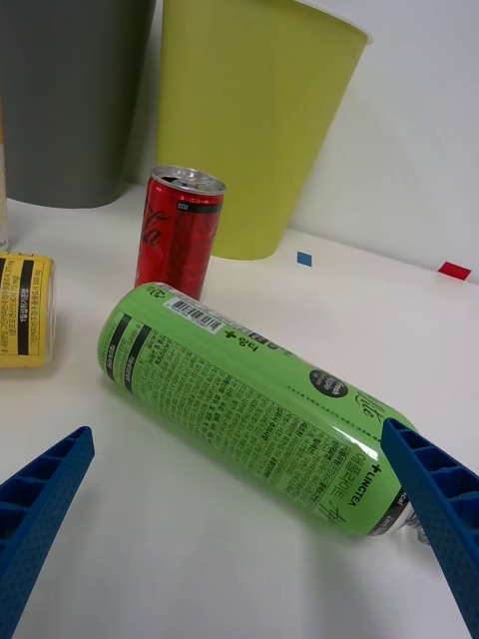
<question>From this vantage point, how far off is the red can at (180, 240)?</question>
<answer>265 millimeters</answer>
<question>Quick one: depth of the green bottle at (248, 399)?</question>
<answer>179 millimeters</answer>
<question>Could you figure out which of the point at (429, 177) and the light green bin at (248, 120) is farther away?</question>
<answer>the point at (429, 177)</answer>
